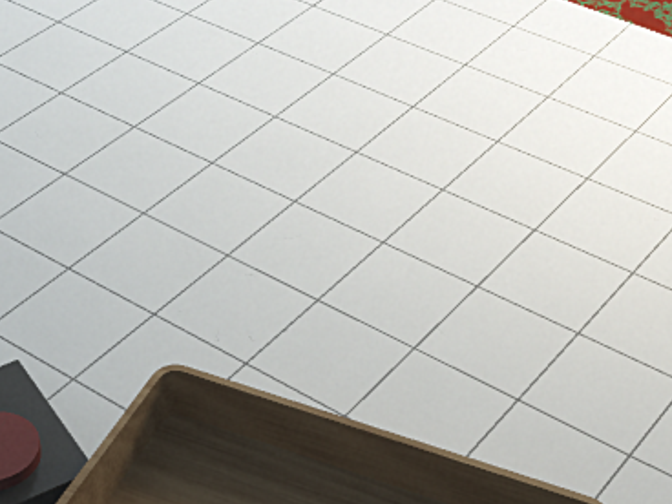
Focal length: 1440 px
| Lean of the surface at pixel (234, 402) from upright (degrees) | 0 |
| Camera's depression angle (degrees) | 39 |
